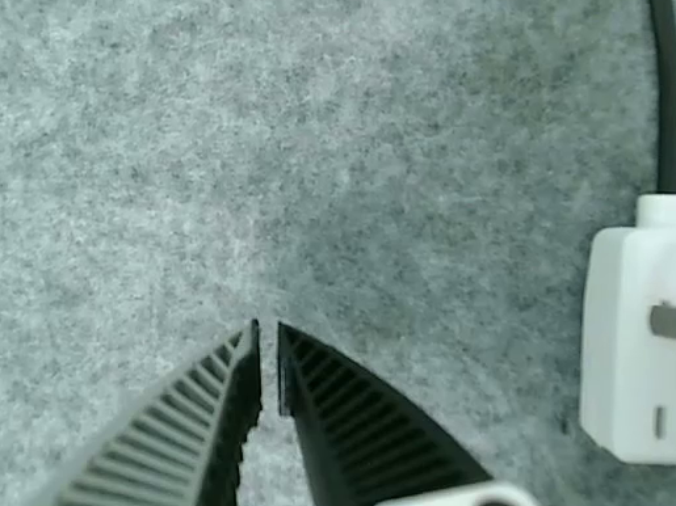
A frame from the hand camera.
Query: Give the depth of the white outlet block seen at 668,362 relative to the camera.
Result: That's 12.1 centimeters.
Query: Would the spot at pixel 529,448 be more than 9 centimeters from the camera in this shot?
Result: Yes.
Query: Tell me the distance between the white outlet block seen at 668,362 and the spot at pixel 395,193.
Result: approx 6.7 centimeters
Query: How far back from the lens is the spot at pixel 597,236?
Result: The depth is 13.7 centimeters.
